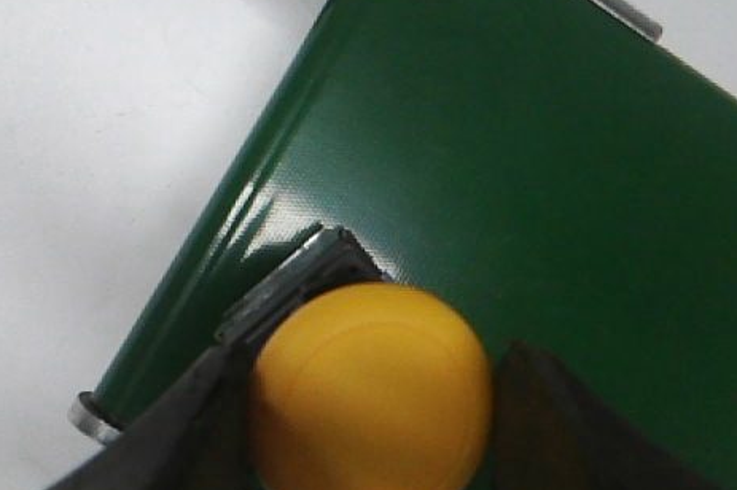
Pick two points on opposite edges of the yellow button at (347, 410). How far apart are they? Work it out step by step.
Physical size ~ 3.8 cm
Opposite edges: (250, 410), (489, 410)
Size in pixels = 489 - 250 = 239 px
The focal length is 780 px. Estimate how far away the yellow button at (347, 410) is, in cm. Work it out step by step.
Distance from the camera = focal length * physical size / size in pixels = 780 * 3.8 / 239 = 12.4 cm
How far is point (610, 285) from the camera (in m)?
0.210
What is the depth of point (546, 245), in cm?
20.6
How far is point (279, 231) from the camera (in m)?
0.190
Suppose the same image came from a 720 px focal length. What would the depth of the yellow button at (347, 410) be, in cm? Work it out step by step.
Distance from the camera = focal length * physical size / size in pixels = 720 * 3.8 / 239 = 11.4 cm
